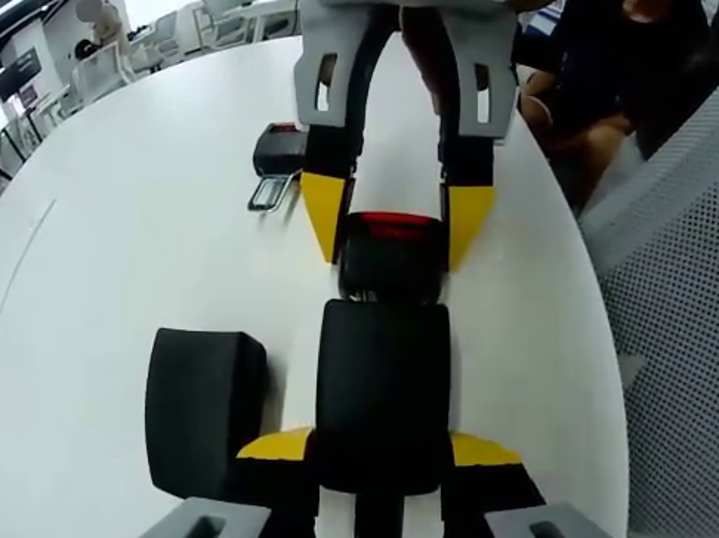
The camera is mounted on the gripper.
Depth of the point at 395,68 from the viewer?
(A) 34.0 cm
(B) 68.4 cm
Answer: A
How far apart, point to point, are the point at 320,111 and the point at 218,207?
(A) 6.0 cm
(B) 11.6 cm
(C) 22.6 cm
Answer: B
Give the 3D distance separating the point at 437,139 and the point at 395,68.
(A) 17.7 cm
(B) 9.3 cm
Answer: A
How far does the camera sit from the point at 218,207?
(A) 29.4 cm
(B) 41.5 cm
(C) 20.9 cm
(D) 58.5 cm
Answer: C
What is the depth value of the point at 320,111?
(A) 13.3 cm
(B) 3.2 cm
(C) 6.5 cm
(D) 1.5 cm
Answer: A
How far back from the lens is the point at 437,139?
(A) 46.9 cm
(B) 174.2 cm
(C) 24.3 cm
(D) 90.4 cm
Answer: C
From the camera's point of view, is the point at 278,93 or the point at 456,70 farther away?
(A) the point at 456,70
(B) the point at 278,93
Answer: B
